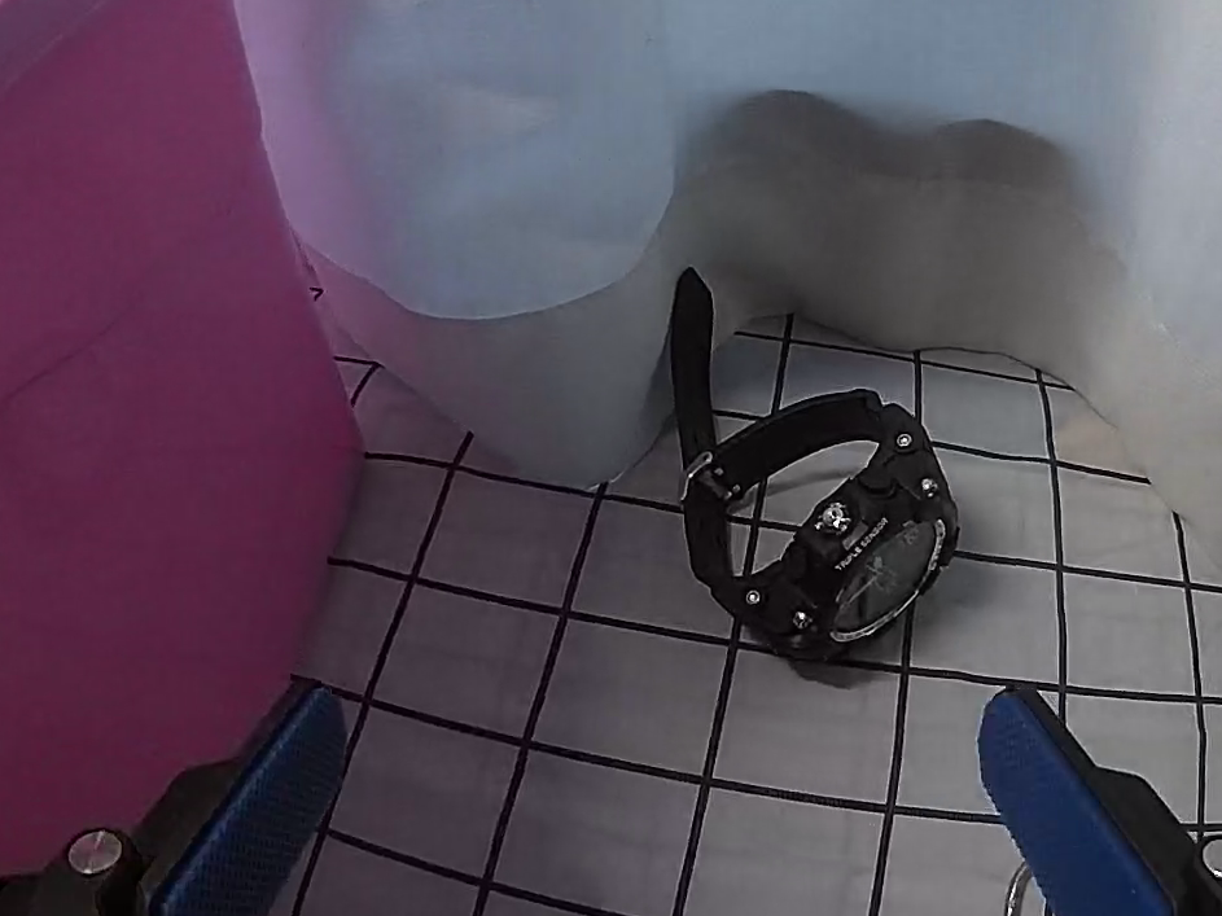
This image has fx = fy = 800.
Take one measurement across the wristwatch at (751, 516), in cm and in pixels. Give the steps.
Physical size ≈ 5.9 cm
Opposite edges: (706, 586), (831, 394)
Size in the image = √((831 - 706)² + (586 - 394)²) = 229 px
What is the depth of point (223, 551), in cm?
16.2
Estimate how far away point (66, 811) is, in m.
0.104
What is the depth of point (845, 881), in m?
0.172
